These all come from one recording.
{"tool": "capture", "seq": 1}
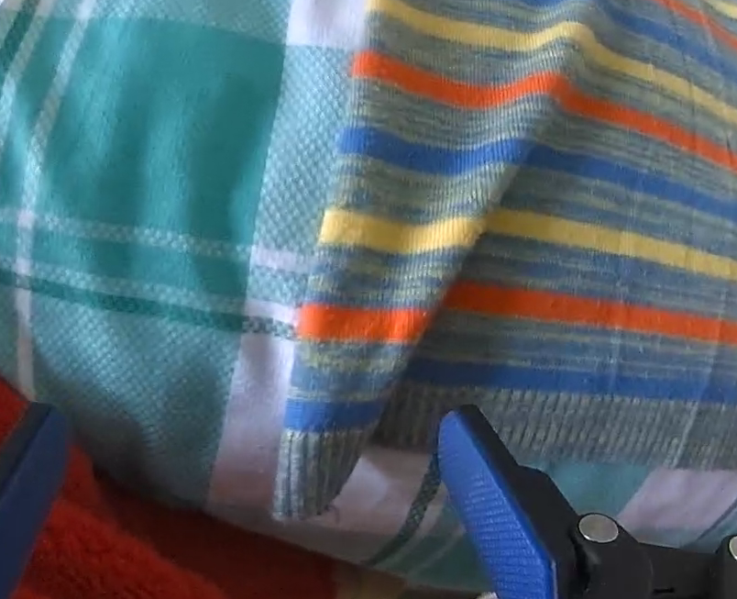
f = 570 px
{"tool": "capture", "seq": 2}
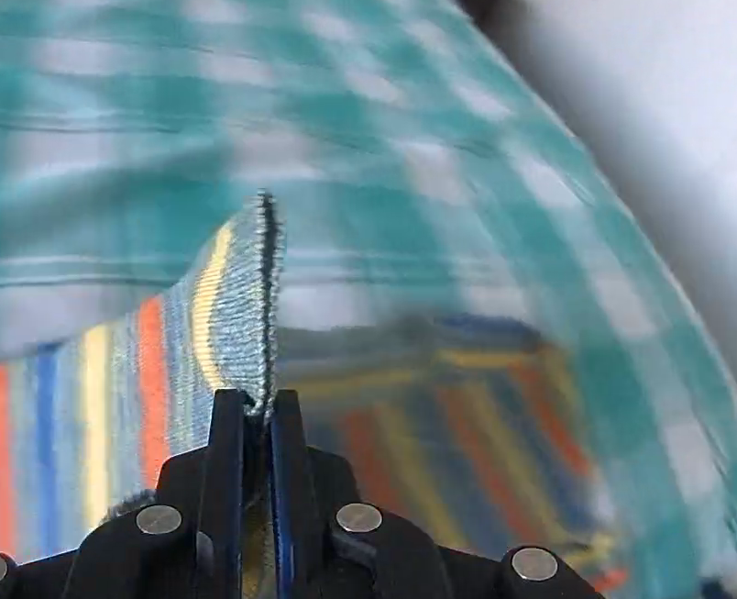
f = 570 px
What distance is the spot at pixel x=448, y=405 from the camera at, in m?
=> approx. 0.385 m
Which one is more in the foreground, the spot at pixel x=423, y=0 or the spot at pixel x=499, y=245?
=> the spot at pixel x=499, y=245
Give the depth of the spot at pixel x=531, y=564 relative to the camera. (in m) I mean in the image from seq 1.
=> approx. 0.075 m
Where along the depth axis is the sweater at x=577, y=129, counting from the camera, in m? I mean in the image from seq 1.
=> approx. 0.178 m
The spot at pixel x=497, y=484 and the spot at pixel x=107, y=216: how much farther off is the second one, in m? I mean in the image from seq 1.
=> approx. 0.060 m
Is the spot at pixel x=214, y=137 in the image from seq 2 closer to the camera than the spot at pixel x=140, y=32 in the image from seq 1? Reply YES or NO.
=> NO
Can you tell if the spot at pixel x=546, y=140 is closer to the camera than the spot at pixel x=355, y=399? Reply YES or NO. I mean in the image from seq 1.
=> NO
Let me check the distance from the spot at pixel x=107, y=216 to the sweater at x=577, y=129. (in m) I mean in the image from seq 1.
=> approx. 0.154 m
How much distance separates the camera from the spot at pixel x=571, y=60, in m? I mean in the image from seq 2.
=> approx. 1.520 m
